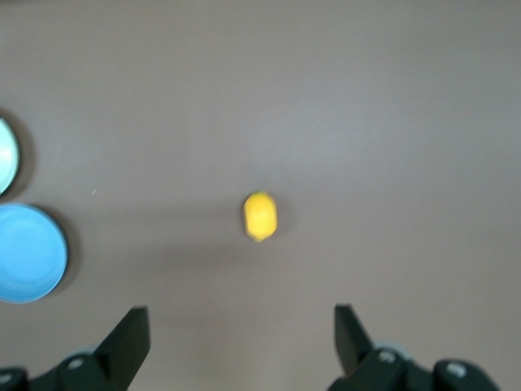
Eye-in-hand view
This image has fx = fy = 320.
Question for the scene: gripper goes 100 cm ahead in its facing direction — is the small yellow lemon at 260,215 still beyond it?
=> No
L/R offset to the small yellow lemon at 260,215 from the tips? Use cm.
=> right: 1.2
